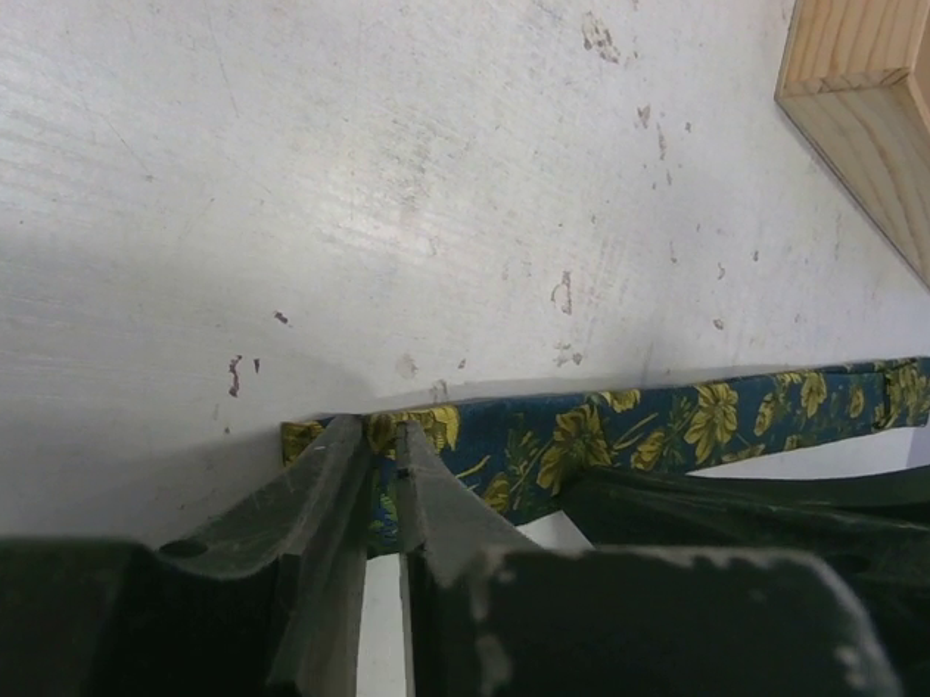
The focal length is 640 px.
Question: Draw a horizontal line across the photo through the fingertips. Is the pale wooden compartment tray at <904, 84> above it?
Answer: Yes

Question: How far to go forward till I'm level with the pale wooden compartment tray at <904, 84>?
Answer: 166 millimetres

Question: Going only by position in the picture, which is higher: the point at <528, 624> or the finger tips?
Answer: The finger tips

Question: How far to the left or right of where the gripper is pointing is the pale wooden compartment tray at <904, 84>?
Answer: Right: 206 millimetres

